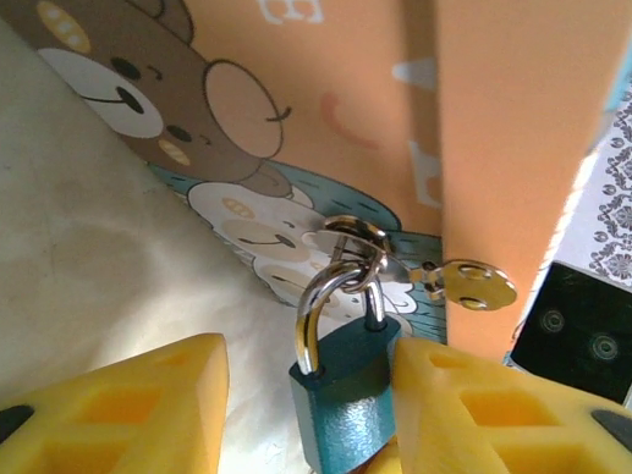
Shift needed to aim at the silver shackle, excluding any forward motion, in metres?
right 0.005; up 0.020
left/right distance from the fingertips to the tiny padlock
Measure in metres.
right 0.006
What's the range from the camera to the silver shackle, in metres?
0.087
